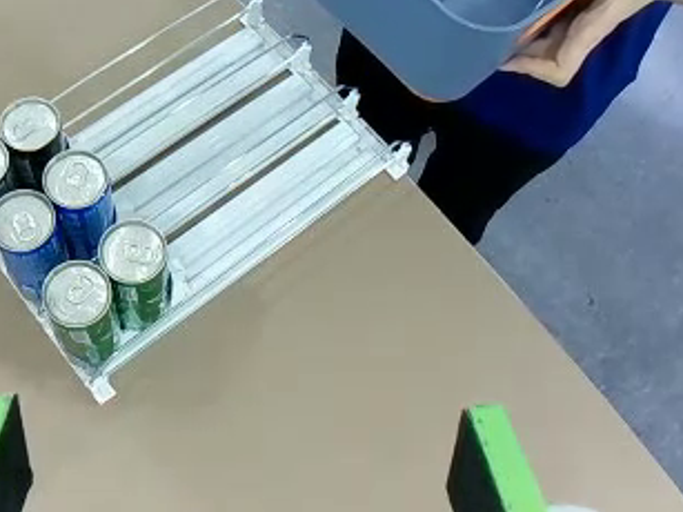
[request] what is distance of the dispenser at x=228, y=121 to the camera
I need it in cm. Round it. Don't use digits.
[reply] seventy-nine centimetres
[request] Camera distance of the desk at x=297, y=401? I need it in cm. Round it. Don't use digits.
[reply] seventy centimetres
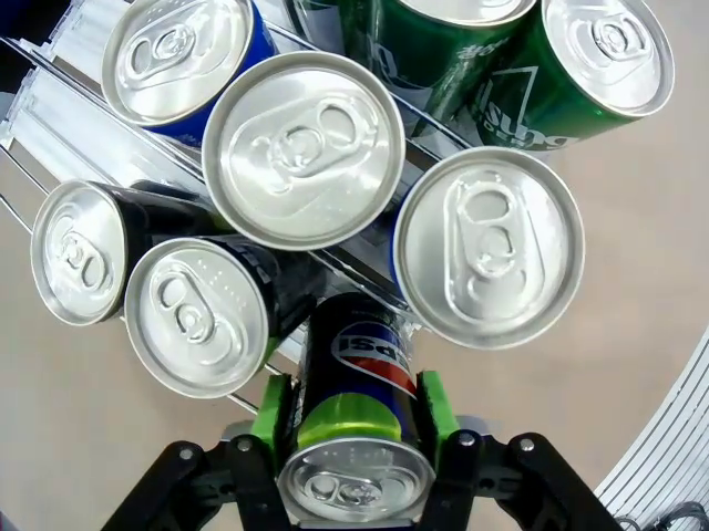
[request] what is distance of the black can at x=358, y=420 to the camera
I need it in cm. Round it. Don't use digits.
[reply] eleven centimetres
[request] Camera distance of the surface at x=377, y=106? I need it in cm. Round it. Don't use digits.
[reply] nine centimetres
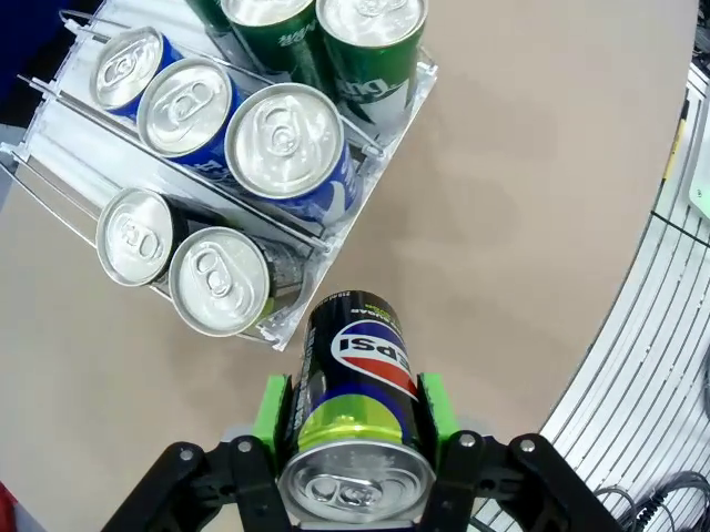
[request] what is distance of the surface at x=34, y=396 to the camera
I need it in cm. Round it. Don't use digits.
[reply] thirty-three centimetres
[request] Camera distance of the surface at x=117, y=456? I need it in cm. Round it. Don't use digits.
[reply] thirty-two centimetres
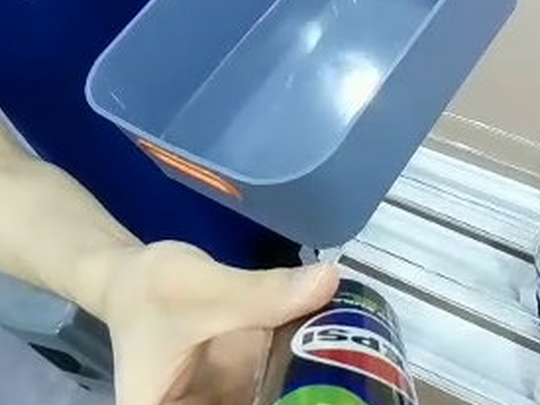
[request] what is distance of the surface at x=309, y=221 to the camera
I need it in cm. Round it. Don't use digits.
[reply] forty centimetres
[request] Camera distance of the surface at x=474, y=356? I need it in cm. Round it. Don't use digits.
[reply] sixty centimetres
